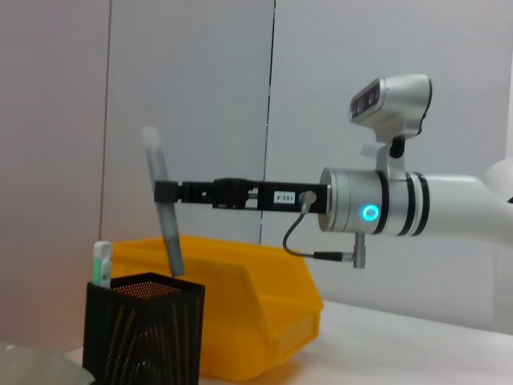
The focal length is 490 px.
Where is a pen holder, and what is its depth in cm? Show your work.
Pixel: (143, 322)
Edges: (85, 326), (201, 333)
Size in the image = sqrt((201 - 85)^2 + (333 - 326)^2) = 116 px
Physical size: about 9.6 cm
Depth = focal length * physical size / size in the image = 490 * 9.6 / 116 = 40.6 cm
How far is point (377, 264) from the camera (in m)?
0.828
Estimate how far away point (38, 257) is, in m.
0.503
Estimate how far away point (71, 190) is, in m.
0.535
